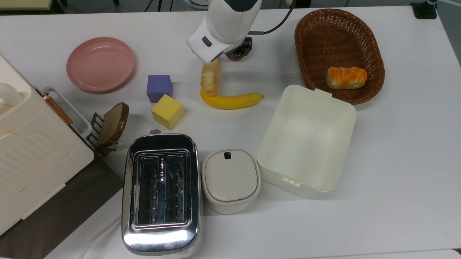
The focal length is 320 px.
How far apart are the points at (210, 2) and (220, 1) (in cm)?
4.8
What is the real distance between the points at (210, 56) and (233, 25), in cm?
10.1
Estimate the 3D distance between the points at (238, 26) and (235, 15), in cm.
3.6
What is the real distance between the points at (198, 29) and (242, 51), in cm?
19.2
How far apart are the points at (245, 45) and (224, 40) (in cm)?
14.9
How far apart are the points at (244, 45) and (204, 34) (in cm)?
14.8
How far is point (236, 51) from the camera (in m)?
0.792
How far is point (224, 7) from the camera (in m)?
0.500
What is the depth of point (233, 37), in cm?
59.9
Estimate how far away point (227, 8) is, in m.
0.499
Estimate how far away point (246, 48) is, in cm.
74.6
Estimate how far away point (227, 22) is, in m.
0.532
